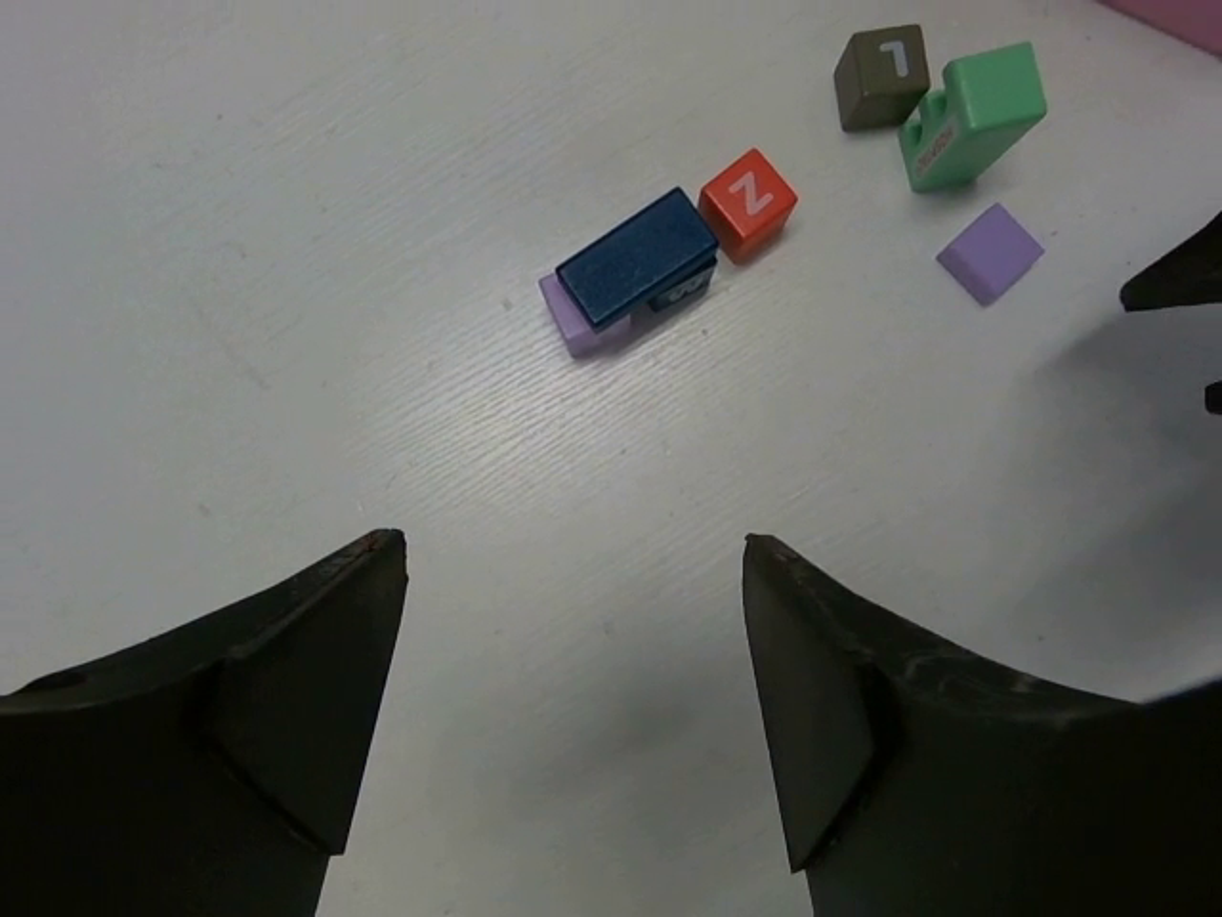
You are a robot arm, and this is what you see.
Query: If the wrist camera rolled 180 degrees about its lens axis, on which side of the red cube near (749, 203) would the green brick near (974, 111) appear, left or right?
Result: left
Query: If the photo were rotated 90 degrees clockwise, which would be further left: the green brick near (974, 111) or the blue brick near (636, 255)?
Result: the blue brick
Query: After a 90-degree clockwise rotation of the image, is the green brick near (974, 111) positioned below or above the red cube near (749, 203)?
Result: below
